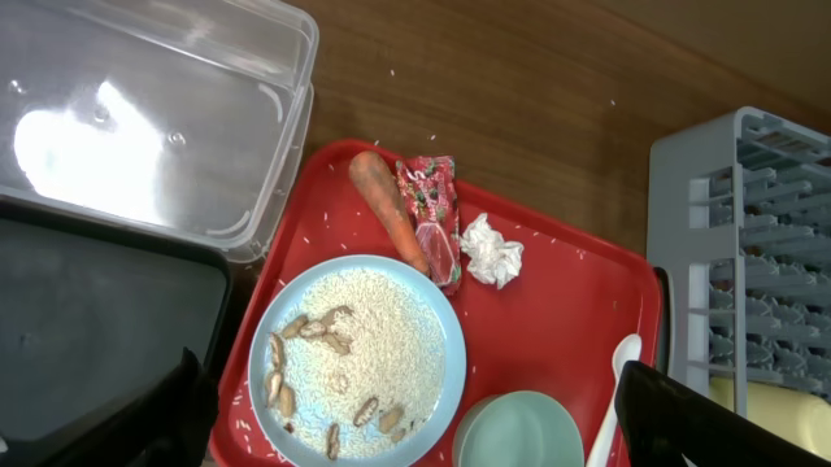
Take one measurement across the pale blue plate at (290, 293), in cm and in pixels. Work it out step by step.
True size ≈ 18.3 cm
Edge pixels: (249, 361), (465, 361)
Apparent size = 465 - 249 = 216 px
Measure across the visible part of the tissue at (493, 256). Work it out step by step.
True size ≈ 6.2 cm
Edge pixels: (465, 231), (514, 275)
Apparent size = √((514 - 465)² + (275 - 231)²) = 66 px
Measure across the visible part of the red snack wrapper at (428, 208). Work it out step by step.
True size ≈ 11.9 cm
Edge pixels: (424, 158), (435, 283)
Apparent size = √((435 - 424)² + (283 - 158)²) = 125 px
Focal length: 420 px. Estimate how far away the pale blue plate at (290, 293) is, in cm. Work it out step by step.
Distance = focal length × true size / apparent size = 420 × 18.3 / 216 = 35.6 cm
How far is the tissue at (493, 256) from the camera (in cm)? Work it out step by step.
Distance = focal length × true size / apparent size = 420 × 6.2 / 66 = 39.5 cm
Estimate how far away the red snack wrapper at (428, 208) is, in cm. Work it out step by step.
Distance = focal length × true size / apparent size = 420 × 11.9 / 125 = 40.0 cm
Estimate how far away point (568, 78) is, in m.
0.50
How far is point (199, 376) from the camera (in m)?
0.09
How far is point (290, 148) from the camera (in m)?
0.38
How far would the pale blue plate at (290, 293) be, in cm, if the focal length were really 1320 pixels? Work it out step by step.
Distance = focal length × true size / apparent size = 1320 × 18.3 / 216 = 111.8 cm
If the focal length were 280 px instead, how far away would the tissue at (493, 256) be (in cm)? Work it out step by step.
Distance = focal length × true size / apparent size = 280 × 6.2 / 66 = 26.3 cm
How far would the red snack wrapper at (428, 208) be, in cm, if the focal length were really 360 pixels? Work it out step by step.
Distance = focal length × true size / apparent size = 360 × 11.9 / 125 = 34.3 cm
